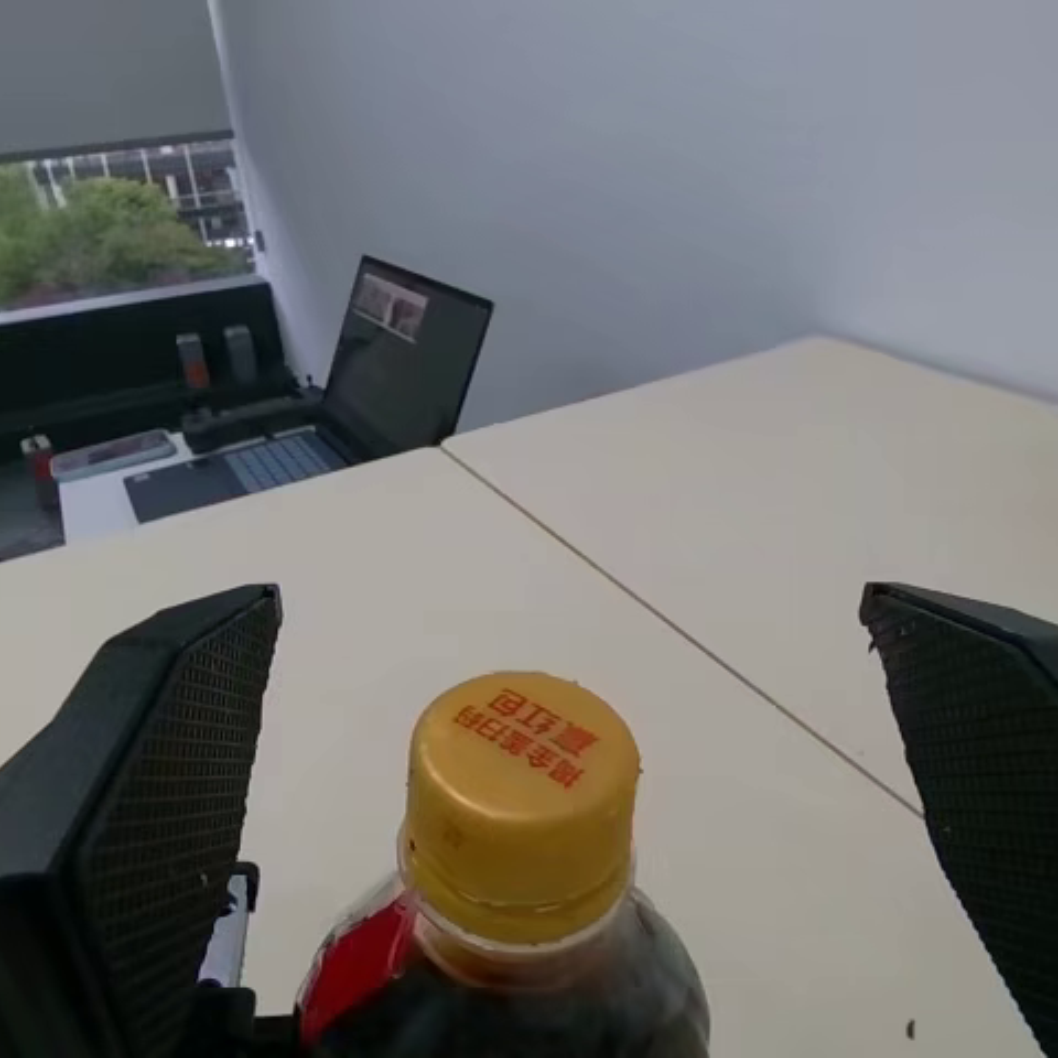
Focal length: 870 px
closest between the yellow cap at pixel x=525, y=765 and the laptop:
The yellow cap.
breadth of the yellow cap at pixel x=525, y=765:
23 mm.
the laptop at pixel x=413, y=331 distance from the bottle at pixel x=510, y=942:
958 mm.
range to the bottle at pixel x=510, y=942:
90 mm.
